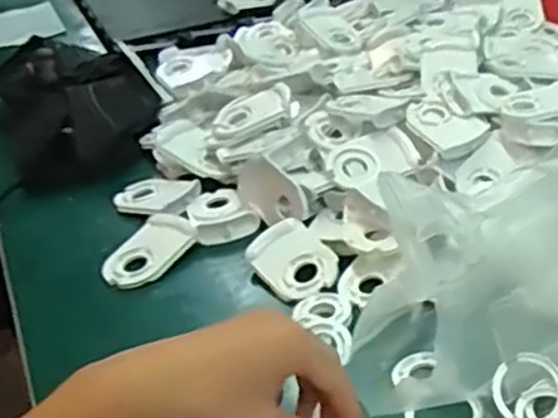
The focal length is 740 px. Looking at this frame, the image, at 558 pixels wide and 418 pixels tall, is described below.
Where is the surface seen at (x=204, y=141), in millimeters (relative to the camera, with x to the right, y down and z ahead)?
(-71, -68, 812)

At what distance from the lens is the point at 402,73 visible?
79.3cm

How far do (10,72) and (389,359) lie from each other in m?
0.667

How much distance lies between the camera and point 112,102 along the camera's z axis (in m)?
0.925

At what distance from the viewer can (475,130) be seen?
2.269ft

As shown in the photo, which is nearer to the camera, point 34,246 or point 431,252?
point 431,252

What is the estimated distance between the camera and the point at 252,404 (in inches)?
15.28

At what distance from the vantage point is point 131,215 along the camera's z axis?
76.8 cm

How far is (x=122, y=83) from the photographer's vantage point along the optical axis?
3.101ft

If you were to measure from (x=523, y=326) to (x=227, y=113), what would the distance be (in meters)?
0.421

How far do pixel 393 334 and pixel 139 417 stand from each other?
22.2cm

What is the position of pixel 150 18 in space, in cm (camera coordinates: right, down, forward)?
(-20.2, -31.6, 135.5)

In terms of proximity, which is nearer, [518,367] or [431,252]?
[518,367]

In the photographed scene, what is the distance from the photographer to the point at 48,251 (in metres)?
0.769

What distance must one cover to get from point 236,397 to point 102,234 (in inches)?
16.29

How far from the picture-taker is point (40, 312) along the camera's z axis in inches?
29.21

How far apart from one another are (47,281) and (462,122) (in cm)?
41.2

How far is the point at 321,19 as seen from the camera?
937 mm

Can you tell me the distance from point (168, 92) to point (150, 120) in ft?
0.229

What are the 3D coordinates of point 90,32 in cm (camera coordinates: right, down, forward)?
(-28.2, -27.5, 129.5)

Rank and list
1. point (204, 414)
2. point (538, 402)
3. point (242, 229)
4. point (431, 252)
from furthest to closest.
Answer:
point (242, 229), point (431, 252), point (538, 402), point (204, 414)

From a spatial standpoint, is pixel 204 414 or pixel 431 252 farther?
pixel 431 252

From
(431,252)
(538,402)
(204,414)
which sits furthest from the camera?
(431,252)
